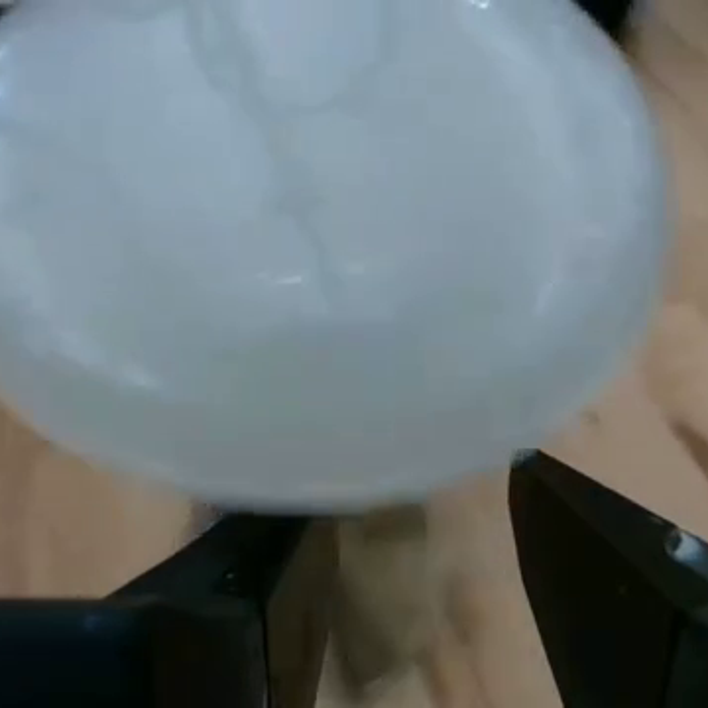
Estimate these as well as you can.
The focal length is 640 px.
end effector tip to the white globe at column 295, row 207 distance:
54 millimetres
